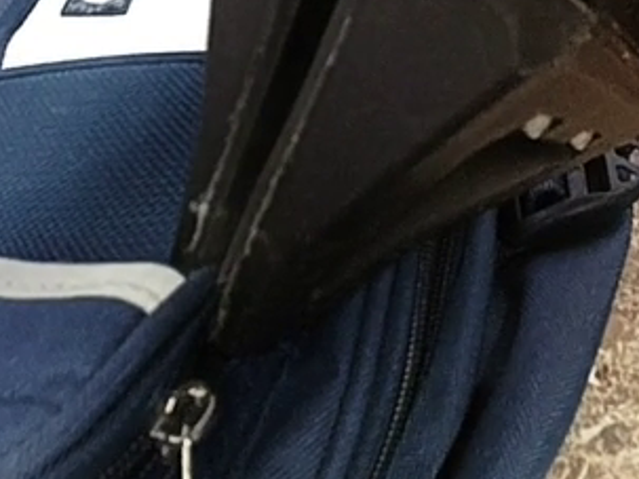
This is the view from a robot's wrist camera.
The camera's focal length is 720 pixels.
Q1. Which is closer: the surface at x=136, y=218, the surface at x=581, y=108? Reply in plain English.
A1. The closer one is the surface at x=581, y=108.

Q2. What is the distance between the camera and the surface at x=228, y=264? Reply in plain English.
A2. It's roughly 0.105 metres from the lens.

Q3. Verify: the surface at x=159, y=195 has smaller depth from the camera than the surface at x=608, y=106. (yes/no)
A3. no

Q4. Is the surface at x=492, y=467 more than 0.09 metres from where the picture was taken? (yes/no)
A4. yes

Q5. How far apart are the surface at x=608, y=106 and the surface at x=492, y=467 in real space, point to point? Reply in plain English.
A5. approx 0.064 metres

